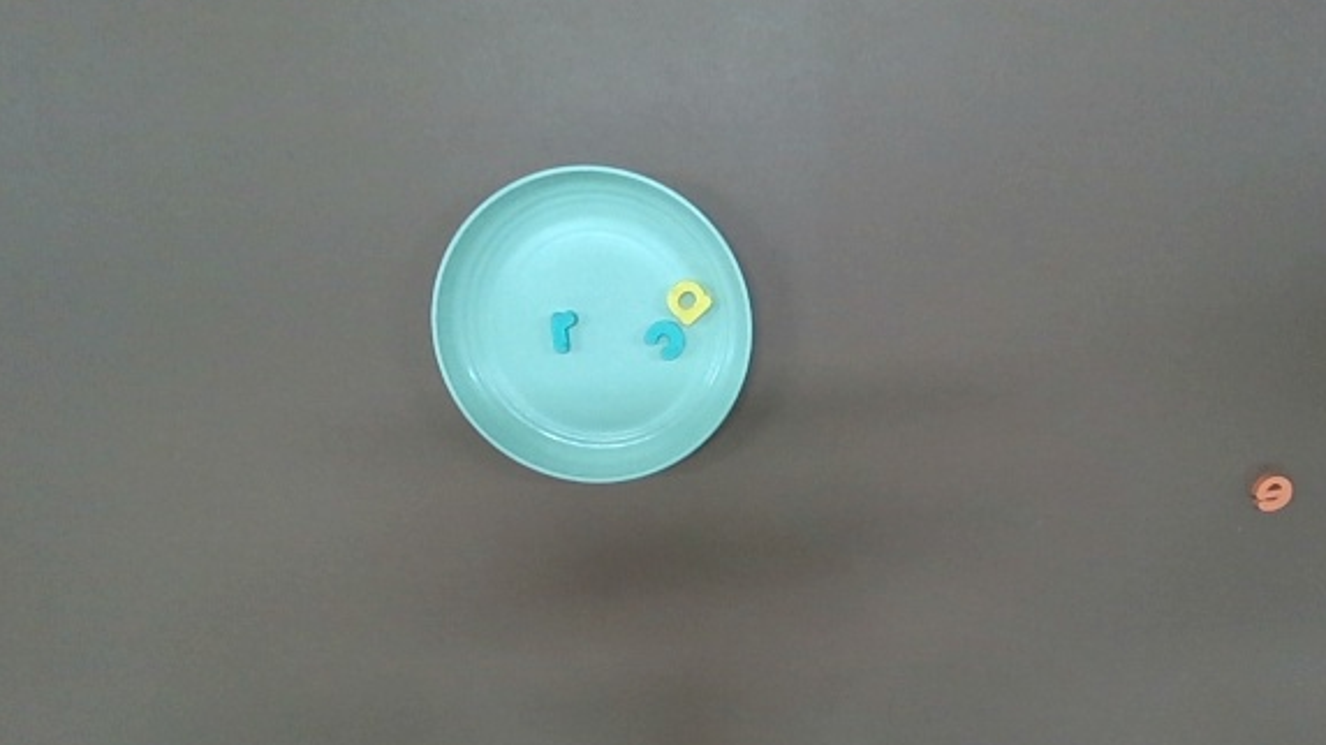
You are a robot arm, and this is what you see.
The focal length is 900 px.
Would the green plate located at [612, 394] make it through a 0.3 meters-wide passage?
yes
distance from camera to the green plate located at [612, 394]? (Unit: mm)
590 millimeters
